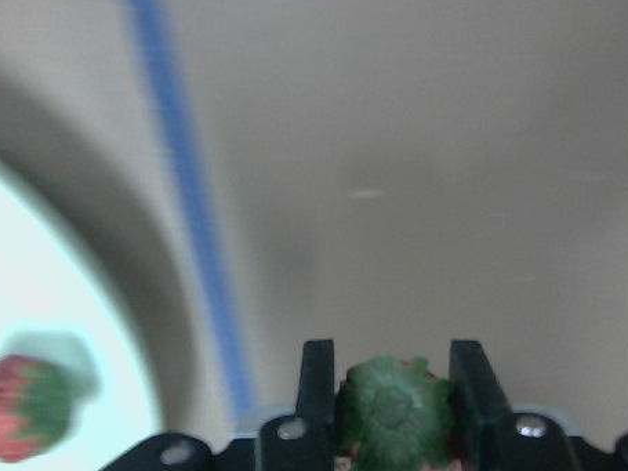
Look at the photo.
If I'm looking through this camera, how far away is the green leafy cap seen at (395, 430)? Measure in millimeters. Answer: 129 mm.
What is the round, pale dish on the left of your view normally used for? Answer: It is normally used for holding or serving food.
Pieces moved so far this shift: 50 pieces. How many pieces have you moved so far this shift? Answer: You have moved 50 pieces so far this shift.
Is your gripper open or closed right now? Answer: Your gripper is closed around a strawberry.
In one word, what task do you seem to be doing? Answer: Transferring
